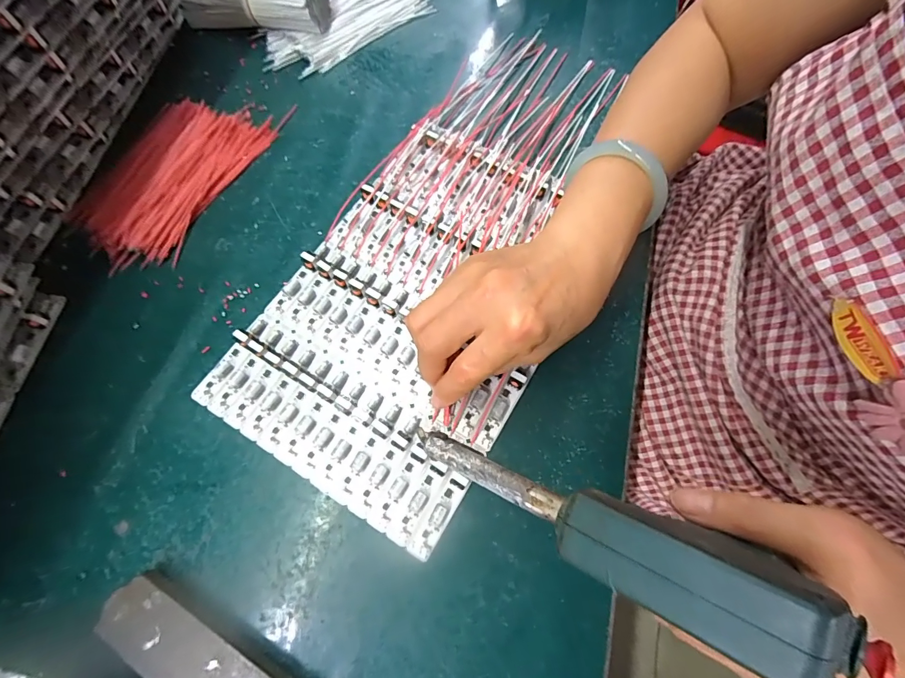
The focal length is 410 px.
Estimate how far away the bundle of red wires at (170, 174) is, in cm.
34.1
